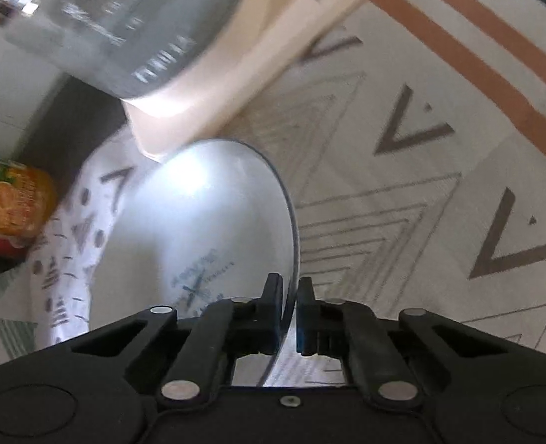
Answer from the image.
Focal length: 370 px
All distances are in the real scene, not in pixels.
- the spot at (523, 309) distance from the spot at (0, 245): 0.498 meters.
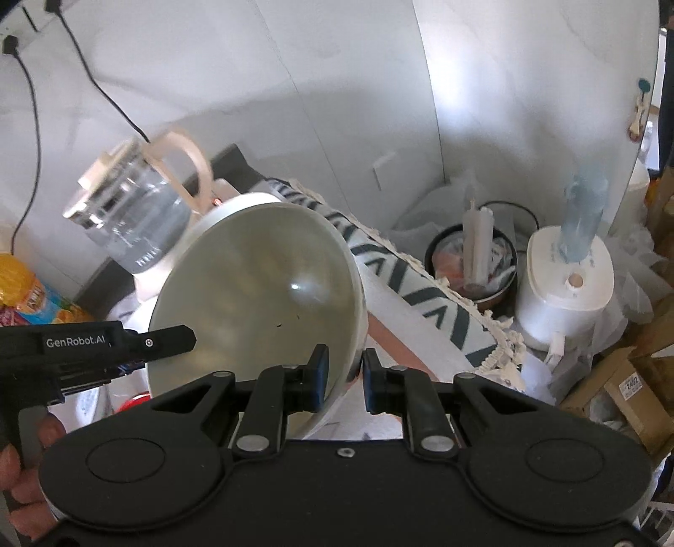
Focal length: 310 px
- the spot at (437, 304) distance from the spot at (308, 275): 0.143 meters.
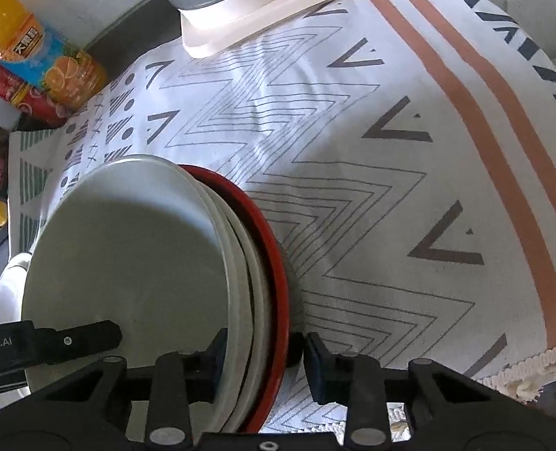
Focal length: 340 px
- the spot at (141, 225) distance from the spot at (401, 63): 0.215 meters.
